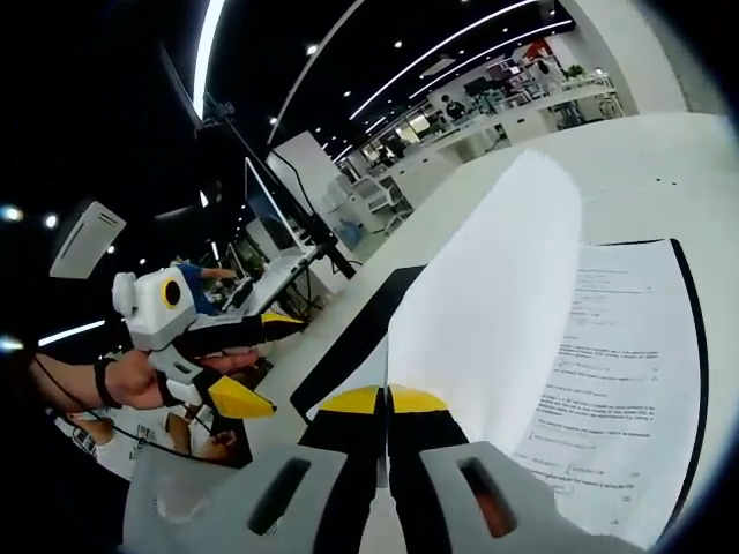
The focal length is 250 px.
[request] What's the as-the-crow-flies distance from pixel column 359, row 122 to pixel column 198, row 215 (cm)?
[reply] 480.3
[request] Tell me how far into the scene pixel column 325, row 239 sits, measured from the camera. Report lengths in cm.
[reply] 64.0
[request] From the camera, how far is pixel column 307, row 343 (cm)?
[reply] 47.5
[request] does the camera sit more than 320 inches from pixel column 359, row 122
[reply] No.
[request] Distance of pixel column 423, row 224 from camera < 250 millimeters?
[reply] No.
